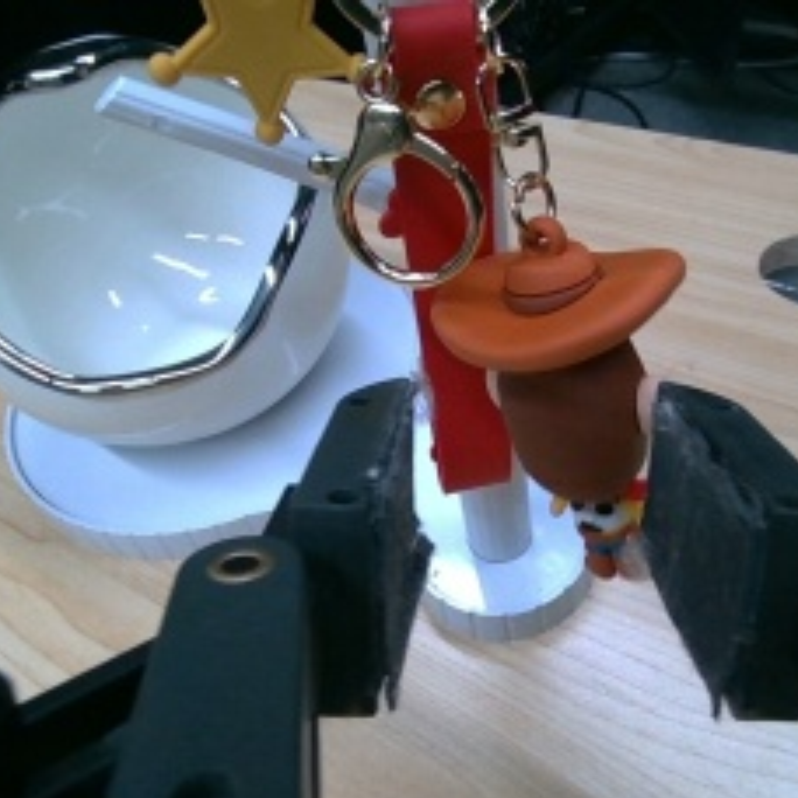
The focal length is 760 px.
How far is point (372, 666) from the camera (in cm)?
7.9
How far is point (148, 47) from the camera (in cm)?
24.2
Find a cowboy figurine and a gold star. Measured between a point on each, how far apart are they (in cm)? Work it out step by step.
Cowboy figurine: at (540, 309), depth ≈ 10.9 cm
Gold star: at (257, 43), depth ≈ 10.9 cm
Difference across the image ≈ 5.6 cm
Depth difference = 10.9 - 10.9 = 0.0 cm
Straight-line distance = √(difference across the image² + depth difference²) = √(5.6² + 0.0²) = 5.6 cm
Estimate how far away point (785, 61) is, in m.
1.72
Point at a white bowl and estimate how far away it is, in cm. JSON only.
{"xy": [134, 264], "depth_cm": 29.4}
